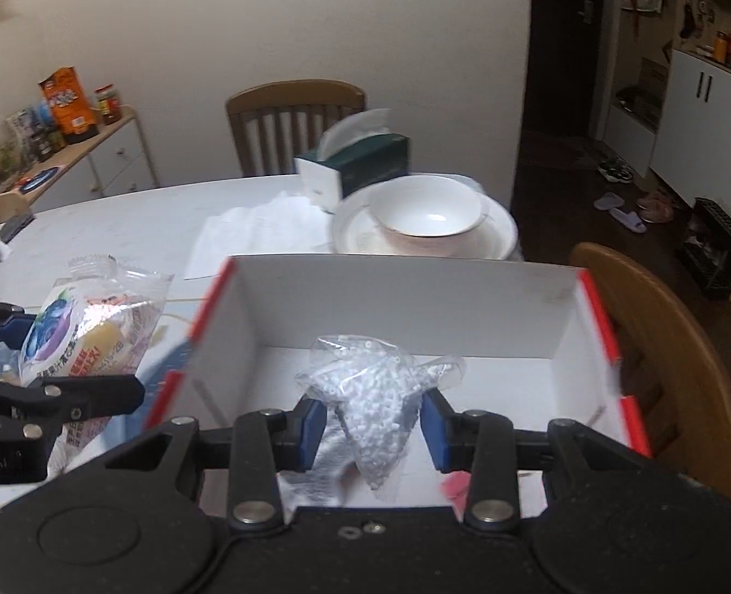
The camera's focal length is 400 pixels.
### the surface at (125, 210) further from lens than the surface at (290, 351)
yes

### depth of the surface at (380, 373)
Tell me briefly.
Seen from the camera, the surface at (380, 373) lies at a depth of 0.138 m.

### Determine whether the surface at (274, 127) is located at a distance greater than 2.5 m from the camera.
no

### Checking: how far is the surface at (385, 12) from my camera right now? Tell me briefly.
From the lens, the surface at (385, 12) is about 0.957 m away.

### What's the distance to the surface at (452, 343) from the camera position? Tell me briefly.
The surface at (452, 343) is at a depth of 0.345 m.

